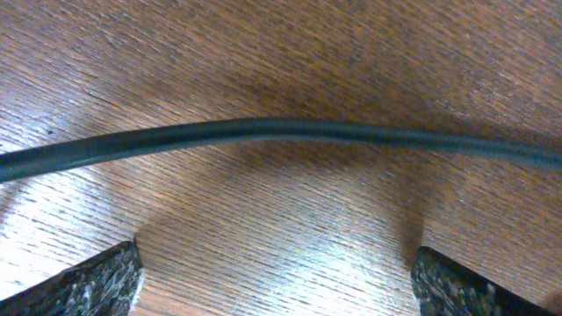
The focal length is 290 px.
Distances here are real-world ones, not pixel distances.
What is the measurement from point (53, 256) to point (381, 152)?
11.7 centimetres

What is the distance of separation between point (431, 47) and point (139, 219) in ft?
0.347

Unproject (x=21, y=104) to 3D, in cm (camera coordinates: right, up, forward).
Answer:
(-7.8, 1.6, 8.4)

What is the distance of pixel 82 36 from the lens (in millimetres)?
79

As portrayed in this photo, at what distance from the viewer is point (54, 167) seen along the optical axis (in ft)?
0.276

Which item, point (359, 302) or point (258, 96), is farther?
point (359, 302)

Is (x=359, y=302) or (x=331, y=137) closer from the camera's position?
(x=331, y=137)

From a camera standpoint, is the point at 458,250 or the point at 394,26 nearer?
the point at 394,26

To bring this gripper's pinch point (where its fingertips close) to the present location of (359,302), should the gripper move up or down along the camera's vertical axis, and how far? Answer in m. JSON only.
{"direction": "down", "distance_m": 0.020}

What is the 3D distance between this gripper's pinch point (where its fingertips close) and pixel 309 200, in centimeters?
2.2

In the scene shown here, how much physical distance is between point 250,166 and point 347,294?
6.0 cm

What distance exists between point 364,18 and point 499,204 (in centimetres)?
7.6

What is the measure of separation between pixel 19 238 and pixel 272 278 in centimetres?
8.8

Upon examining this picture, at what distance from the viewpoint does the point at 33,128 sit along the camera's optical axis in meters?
0.086

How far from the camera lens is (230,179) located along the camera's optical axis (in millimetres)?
92

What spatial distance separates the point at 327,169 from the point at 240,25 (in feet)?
0.163

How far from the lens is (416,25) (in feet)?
0.261

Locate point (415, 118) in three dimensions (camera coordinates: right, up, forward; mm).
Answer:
(41, 12, 87)

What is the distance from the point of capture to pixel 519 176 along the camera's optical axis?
93 mm

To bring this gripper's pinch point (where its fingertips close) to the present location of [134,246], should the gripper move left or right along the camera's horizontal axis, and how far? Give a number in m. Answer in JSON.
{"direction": "left", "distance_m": 0.047}

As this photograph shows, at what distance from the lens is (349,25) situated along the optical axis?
3.12 inches

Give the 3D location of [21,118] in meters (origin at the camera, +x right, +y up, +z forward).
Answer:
(-0.079, 0.012, 0.085)

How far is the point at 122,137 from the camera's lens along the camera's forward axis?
0.083 metres

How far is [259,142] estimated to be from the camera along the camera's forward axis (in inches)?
3.47

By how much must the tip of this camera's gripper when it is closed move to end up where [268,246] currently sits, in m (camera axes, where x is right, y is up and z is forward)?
(-0.004, 0.003, 0.003)
